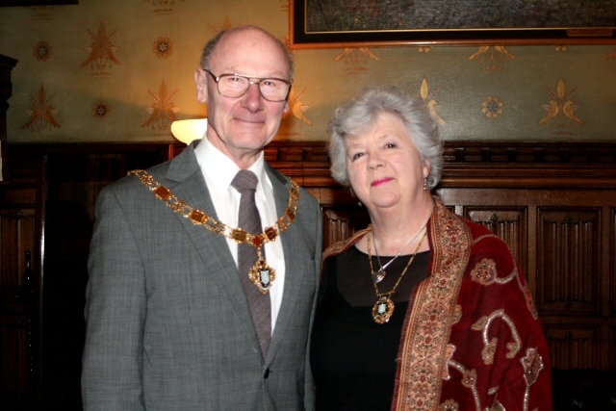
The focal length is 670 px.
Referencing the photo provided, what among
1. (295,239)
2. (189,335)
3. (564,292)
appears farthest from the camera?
(564,292)

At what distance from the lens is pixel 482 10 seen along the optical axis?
3504 mm

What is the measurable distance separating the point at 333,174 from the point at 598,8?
2186 mm

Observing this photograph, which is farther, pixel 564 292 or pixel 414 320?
pixel 564 292

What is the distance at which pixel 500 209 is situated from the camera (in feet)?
10.8

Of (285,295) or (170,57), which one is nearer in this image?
(285,295)

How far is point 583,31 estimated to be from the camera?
136 inches

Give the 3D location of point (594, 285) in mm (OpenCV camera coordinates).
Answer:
(1400, 391, 3266)

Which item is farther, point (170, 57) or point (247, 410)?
point (170, 57)

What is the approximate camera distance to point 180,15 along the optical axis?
12.2 feet

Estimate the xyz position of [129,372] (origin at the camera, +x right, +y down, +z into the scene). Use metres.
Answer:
(-0.39, 0.36, 1.46)

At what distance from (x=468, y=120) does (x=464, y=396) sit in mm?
2190

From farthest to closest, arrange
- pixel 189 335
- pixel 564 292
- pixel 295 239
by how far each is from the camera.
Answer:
pixel 564 292 → pixel 295 239 → pixel 189 335

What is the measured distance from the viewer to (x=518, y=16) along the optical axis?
11.5ft

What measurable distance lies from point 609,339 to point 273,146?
196 cm

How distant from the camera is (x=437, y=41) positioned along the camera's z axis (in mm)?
3531

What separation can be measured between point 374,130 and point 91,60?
245 centimetres

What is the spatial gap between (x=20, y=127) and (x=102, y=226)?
269 cm

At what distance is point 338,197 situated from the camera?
3.35m

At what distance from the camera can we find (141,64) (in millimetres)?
3770

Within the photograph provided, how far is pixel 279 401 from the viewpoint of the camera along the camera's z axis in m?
1.64

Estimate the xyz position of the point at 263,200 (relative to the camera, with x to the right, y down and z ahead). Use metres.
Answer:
(-0.12, -0.01, 1.80)

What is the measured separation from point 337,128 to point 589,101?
2.10 meters
